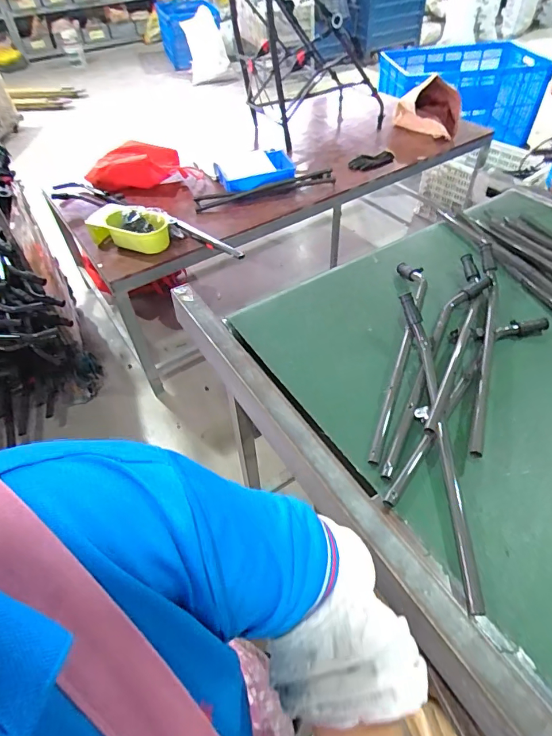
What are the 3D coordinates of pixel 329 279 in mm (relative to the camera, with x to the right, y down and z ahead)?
(128, -212, 1017)

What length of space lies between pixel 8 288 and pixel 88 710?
145.3 centimetres

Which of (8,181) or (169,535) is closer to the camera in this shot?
(169,535)

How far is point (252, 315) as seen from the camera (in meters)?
0.971

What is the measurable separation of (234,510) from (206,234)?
144.5 centimetres

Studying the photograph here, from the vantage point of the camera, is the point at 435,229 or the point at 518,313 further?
the point at 435,229

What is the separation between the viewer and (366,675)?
0.298 metres

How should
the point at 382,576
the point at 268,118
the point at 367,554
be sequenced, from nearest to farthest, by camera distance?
the point at 367,554
the point at 382,576
the point at 268,118

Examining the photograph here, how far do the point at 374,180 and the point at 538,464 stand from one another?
60.71 inches

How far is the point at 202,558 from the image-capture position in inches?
9.70

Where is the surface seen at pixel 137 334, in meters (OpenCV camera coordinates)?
(-0.596, -0.142, 1.826)

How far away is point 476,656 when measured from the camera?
50.2 cm

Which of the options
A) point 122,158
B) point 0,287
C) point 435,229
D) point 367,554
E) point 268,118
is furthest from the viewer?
point 268,118

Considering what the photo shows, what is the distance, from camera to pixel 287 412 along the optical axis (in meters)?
0.760

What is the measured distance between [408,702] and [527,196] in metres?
1.350

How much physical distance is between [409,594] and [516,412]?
1.278 ft

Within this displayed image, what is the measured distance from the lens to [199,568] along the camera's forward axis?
0.242m

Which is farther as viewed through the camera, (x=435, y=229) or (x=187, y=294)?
(x=435, y=229)

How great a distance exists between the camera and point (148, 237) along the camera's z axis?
1.469 metres

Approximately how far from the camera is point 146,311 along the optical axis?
2187 millimetres

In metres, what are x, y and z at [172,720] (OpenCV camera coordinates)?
(-0.048, 0.165, 0.198)

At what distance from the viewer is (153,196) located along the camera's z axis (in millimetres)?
1769

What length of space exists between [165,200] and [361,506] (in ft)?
5.041
